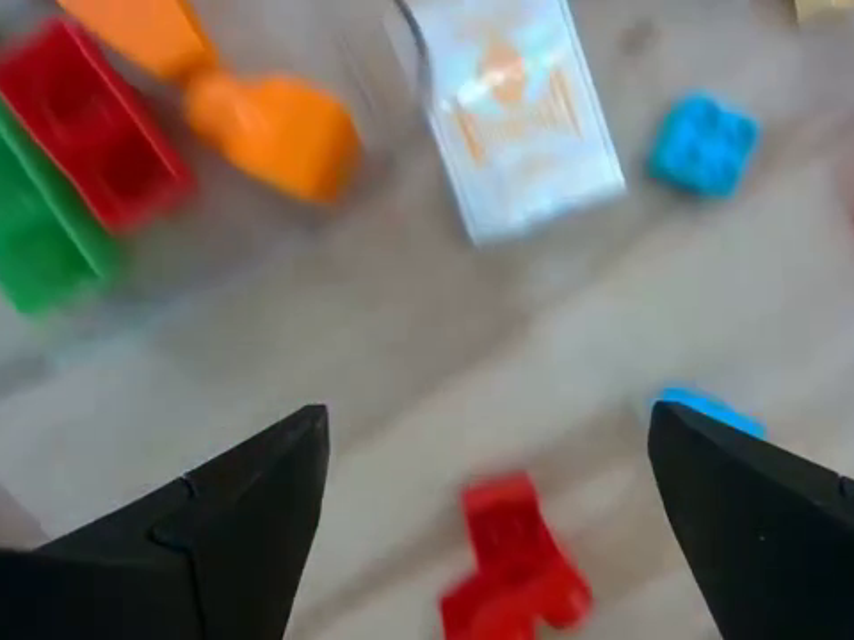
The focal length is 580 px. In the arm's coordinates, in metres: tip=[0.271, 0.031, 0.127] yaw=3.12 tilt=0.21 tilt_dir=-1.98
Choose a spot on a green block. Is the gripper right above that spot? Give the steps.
Green block: at (50, 255)
Spot straight below the gripper: (439, 319)
Gap right in the image ≈ -0.138 m
Gap up in the image ≈ 0.030 m
Image right, in the arm's axes = (cos(yaw), sin(yaw)) = (cos(3.12), sin(3.12)) = (-1.000, 0.022)
Image up, in the arm's axes = (-sin(yaw), cos(yaw)) = (-0.022, -1.000)
Move = gap right * image right + gap up * image up = -0.138 * (-1.000, 0.022) + 0.030 * (-0.022, -1.000) = (0.137, -0.033) m
Target = tip + move = (0.271, 0.031) + (0.137, -0.033) = (0.408, -0.002) m
Length of the move = sqrt(0.137^2 + (-0.033)^2) = 0.141 m
Lined up (within 0.02 m)? 0.141 >= 0.02, so no
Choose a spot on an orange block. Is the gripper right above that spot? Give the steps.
Orange block: at (271, 121)
Spot straight below the gripper: (439, 319)
Gap right in the image ≈ -0.055 m
Gap up in the image ≈ 0.071 m
Image right, in the arm's axes = (cos(yaw), sin(yaw)) = (cos(3.12), sin(3.12)) = (-1.000, 0.022)
Image up, in the arm's axes = (-sin(yaw), cos(yaw)) = (-0.022, -1.000)
Move = gap right * image right + gap up * image up = -0.055 * (-1.000, 0.022) + 0.071 * (-0.022, -1.000) = (0.053, -0.072) m
Target = tip + move = (0.271, 0.031) + (0.053, -0.072) = (0.324, -0.041) m
Length of the move = sqrt(0.053^2 + (-0.072)^2) = 0.089 m
Lined up (within 0.02 m)? 0.089 >= 0.02, so no
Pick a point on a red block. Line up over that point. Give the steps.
Red block: at (73, 104)
Spot straight below the gripper: (439, 319)
Gap right in the image ≈ -0.126 m
Gap up in the image ≈ 0.081 m
Image right, in the arm's axes = (cos(yaw), sin(yaw)) = (cos(3.12), sin(3.12)) = (-1.000, 0.022)
Image up, in the arm's axes = (-sin(yaw), cos(yaw)) = (-0.022, -1.000)
Move = gap right * image right + gap up * image up = -0.126 * (-1.000, 0.022) + 0.081 * (-0.022, -1.000) = (0.124, -0.084) m
Target = tip + move = (0.271, 0.031) + (0.124, -0.084) = (0.395, -0.053) m
Length of the move = sqrt(0.124^2 + (-0.084)^2) = 0.150 m
Lined up before moving (within 0.02 m)? 0.150 >= 0.02, so no
